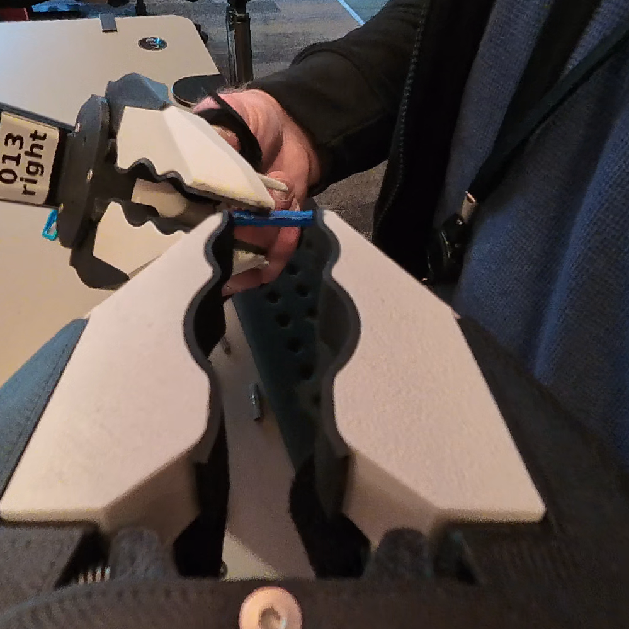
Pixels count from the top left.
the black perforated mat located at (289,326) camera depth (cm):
36
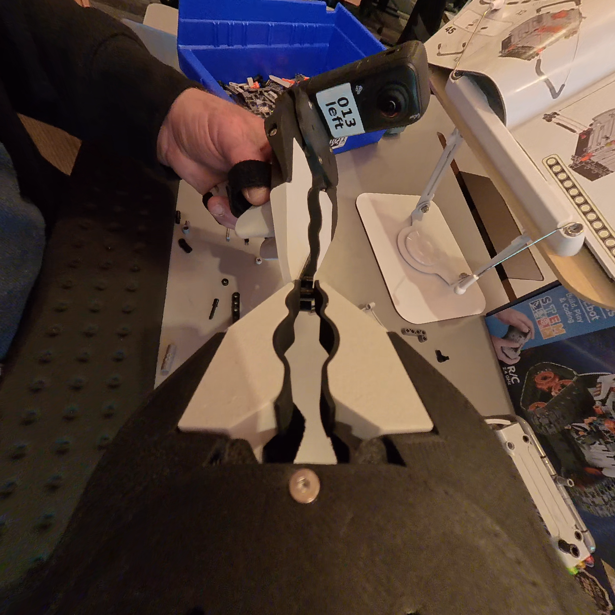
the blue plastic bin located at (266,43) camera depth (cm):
41
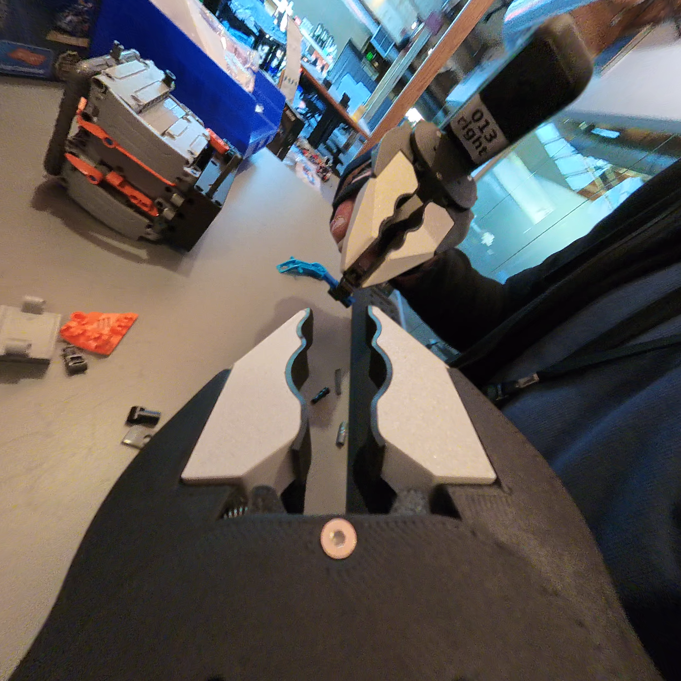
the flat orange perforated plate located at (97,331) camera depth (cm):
17
